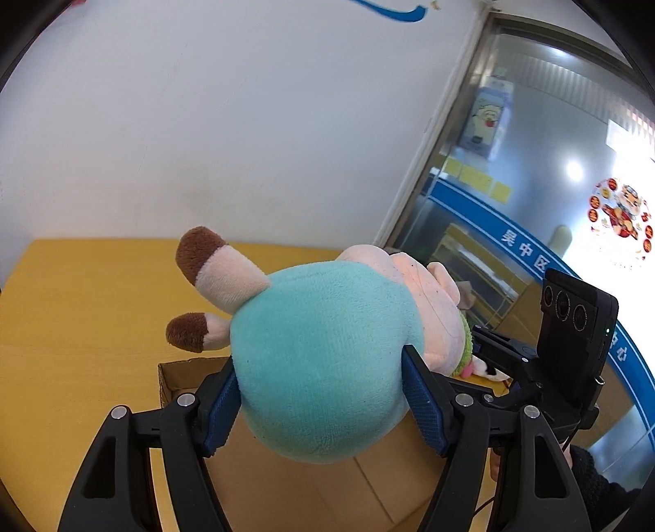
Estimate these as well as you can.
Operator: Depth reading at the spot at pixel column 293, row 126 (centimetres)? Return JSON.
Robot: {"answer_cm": 60.7}
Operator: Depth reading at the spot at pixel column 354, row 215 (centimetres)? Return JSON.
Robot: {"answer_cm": 94.1}
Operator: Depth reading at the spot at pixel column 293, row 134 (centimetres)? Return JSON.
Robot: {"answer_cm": 62.5}
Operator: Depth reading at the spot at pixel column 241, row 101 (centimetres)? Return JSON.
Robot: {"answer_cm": 49.3}
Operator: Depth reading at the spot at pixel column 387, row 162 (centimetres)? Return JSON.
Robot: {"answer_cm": 84.4}
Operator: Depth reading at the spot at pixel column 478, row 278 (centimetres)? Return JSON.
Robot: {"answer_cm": 83.8}
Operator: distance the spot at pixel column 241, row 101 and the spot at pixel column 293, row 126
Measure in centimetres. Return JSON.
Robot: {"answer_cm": 16.8}
